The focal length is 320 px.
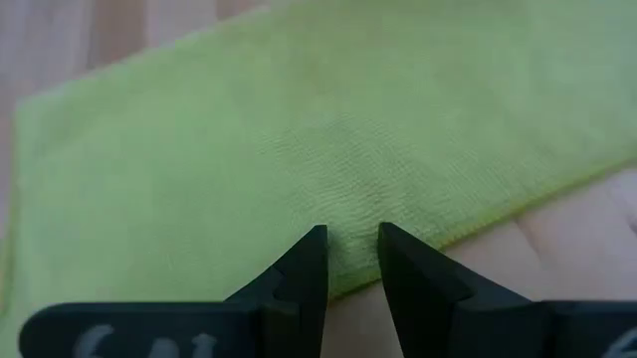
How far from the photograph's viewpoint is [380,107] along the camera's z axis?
0.137 meters

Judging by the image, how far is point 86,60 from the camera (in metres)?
0.185

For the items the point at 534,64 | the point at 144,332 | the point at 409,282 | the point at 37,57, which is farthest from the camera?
the point at 37,57

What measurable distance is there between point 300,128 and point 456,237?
0.246ft

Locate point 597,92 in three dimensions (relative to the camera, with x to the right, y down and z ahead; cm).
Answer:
(10.9, -3.5, 12.6)

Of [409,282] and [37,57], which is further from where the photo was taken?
[37,57]

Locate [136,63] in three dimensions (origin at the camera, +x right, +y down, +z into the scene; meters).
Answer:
(-0.099, -0.064, 0.171)

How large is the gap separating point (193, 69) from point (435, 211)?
13.4cm

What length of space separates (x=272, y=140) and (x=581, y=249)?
11.4 centimetres

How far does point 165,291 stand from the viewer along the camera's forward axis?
114mm

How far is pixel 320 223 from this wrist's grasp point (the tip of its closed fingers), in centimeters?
1.4

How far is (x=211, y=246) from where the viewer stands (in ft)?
0.393

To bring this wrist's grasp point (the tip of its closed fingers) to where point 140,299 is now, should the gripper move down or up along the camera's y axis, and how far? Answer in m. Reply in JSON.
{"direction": "down", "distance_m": 0.023}

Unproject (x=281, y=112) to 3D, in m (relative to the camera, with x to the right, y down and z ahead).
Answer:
(-0.018, -0.031, 0.144)

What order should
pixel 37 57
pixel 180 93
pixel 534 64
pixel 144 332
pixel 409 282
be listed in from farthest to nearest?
pixel 37 57 > pixel 180 93 > pixel 534 64 > pixel 409 282 > pixel 144 332

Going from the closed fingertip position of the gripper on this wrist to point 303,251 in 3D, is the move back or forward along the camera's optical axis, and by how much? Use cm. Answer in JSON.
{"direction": "back", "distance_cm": 2.7}

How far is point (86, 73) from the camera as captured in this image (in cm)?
17.8

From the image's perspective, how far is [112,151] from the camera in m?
0.146

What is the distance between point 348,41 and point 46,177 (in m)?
0.154

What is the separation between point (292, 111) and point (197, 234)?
0.213ft

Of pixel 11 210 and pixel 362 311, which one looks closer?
pixel 362 311

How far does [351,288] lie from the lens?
0.108 metres

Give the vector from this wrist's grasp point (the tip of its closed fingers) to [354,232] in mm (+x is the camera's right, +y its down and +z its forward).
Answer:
(2, -1, 6)

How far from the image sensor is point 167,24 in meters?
0.190

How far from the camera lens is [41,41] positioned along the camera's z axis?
0.204 m

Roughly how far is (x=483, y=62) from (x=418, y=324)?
0.119 metres

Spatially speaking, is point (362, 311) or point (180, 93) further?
point (180, 93)
